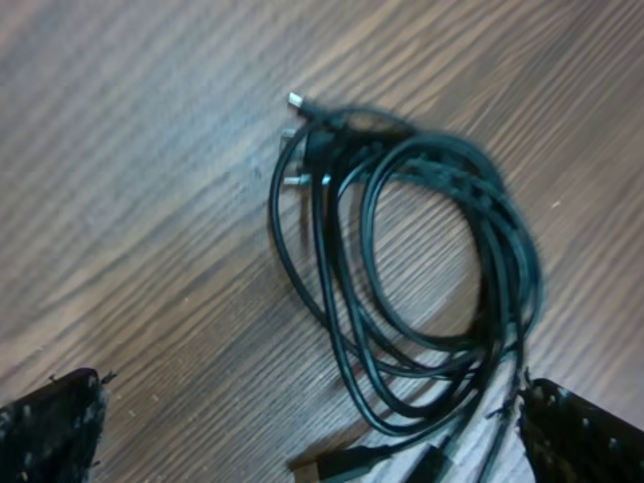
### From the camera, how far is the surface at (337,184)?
8.2 inches

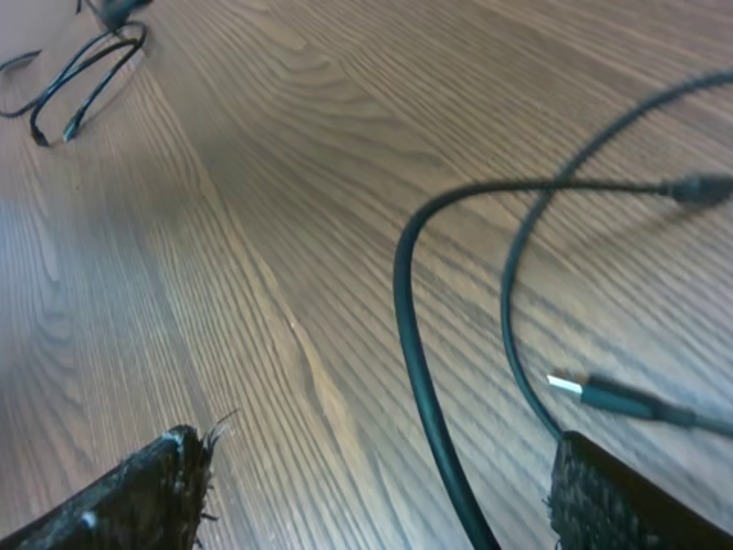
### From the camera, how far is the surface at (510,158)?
9.9 inches

